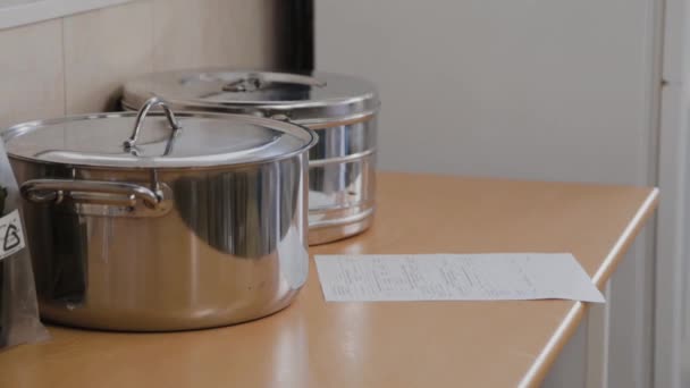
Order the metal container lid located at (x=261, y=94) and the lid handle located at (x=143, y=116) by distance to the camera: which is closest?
the lid handle
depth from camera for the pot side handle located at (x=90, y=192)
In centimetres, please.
about 153.9 cm
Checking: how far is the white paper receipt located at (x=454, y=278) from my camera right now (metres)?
about 1.784 m
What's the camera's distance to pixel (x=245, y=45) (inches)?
about 93.9 in
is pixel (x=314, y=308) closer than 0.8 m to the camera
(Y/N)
N
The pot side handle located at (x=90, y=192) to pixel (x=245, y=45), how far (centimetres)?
about 87.4 cm
